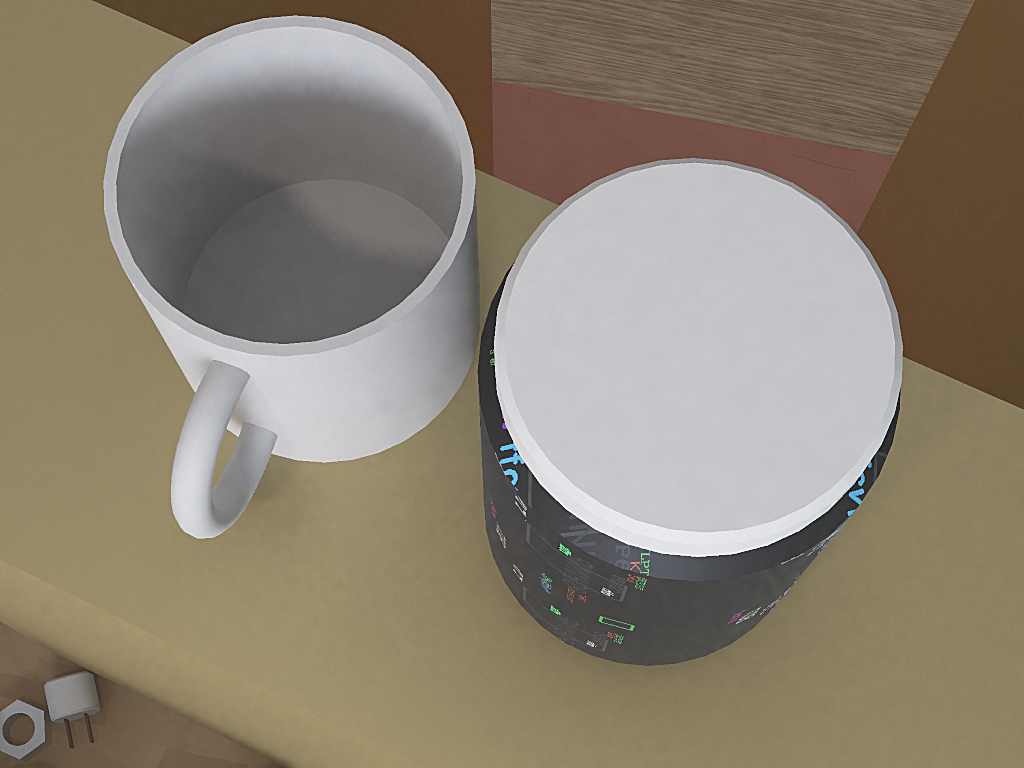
Camera distance of the mug?
49.7cm
In the real world, how wide is the mug?
8.0cm
How wide must the gripper open to fit around the jar?
8.6cm
Compare the depth of the nut and the jar; which is closer to the camera?
the jar
